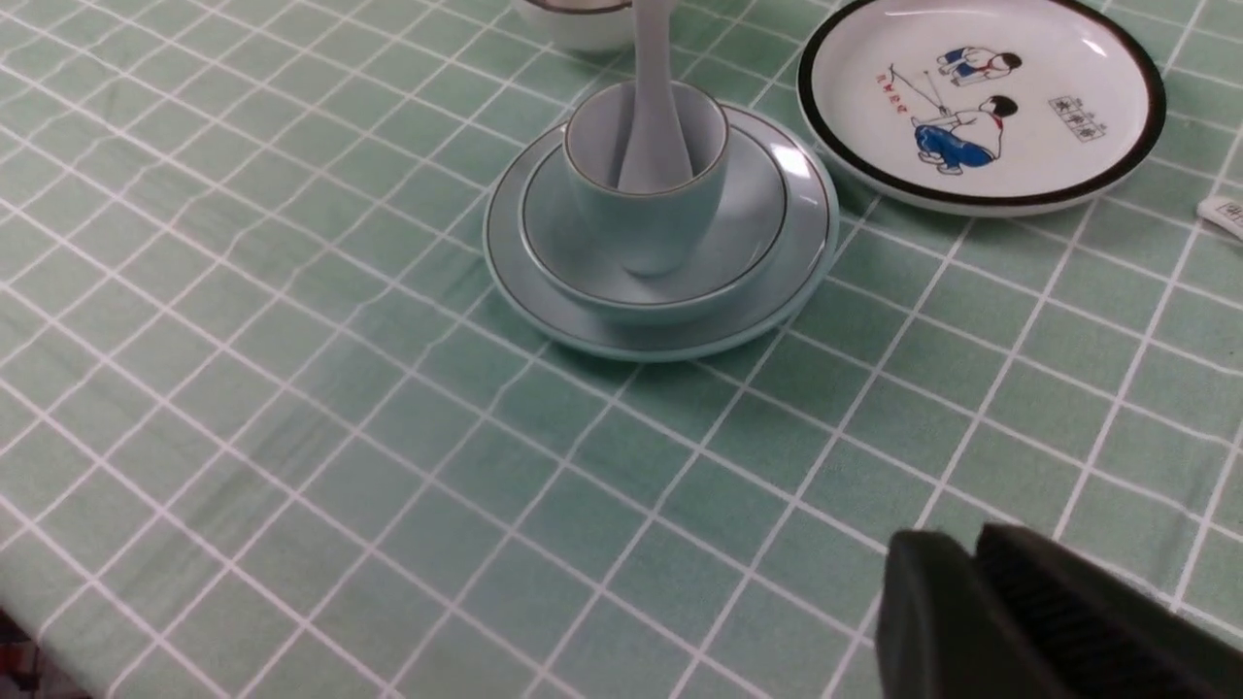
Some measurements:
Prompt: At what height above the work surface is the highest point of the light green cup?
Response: roughly 90 millimeters

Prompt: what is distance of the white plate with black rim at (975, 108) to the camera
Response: roughly 497 millimeters

